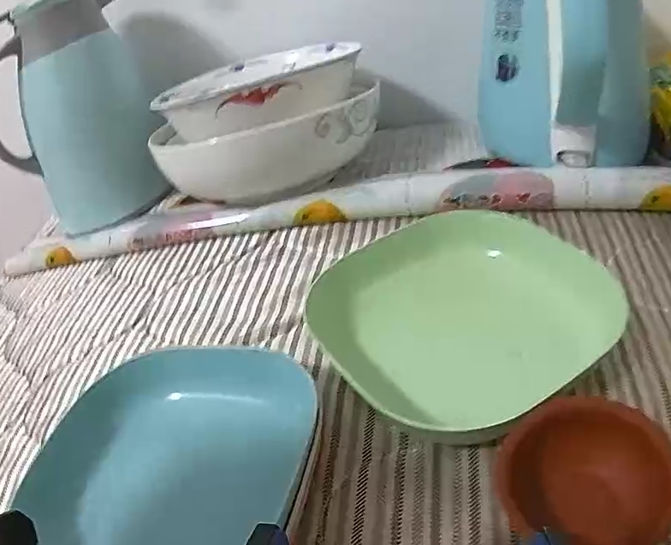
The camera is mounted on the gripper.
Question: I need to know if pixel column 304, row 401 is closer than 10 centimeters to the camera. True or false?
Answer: false

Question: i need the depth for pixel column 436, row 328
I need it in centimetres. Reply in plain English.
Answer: From the viewpoint of this photo, pixel column 436, row 328 is 27.9 centimeters away.

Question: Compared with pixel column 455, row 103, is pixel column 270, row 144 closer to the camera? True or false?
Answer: true

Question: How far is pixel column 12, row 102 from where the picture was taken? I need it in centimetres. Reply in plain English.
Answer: The range from the camera to pixel column 12, row 102 is 55.8 centimeters.

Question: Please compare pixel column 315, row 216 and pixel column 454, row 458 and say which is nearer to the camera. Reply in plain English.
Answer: Depth-wise, of pixel column 315, row 216 and pixel column 454, row 458, the nearer is pixel column 454, row 458.

